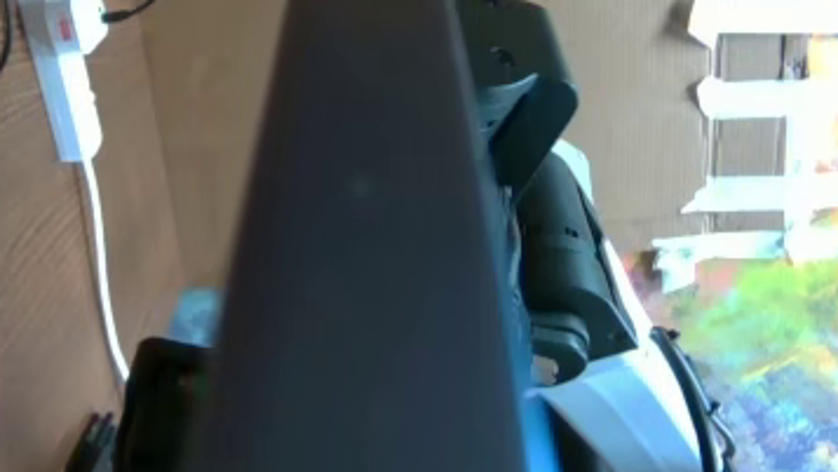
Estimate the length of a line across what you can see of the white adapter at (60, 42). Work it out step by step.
Real size ~ 6.5 cm
Edges: (32, 50), (107, 29)
Size in pixels = sqrt((107 - 32)**2 + (50 - 29)**2) = 78 px
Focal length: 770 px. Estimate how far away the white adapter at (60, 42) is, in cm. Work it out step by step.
Depth = focal length * real size / size in pixels = 770 * 6.5 / 78 = 64.2 cm
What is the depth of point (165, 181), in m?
1.057
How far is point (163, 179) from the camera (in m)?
1.045
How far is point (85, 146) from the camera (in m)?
0.702
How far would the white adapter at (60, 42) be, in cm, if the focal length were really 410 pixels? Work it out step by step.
Depth = focal length * real size / size in pixels = 410 * 6.5 / 78 = 34.2 cm
